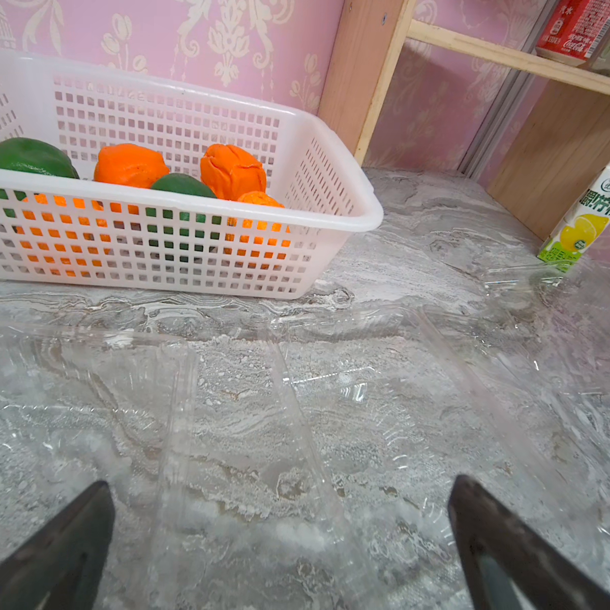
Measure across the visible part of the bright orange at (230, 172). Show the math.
Physical size ~ 7.0 cm
Endpoints: (201, 172), (265, 172)
Size in pixels = 265 - 201 = 64 px
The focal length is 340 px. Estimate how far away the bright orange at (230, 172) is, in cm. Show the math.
Distance from the camera = focal length * physical size / size in pixels = 340 * 7.0 / 64 = 37.2 cm
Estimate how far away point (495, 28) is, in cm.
60.8
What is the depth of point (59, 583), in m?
0.076
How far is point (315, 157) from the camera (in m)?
0.390
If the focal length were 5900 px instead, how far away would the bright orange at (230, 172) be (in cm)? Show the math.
Distance from the camera = focal length * physical size / size in pixels = 5900 * 7.0 / 64 = 645.3 cm
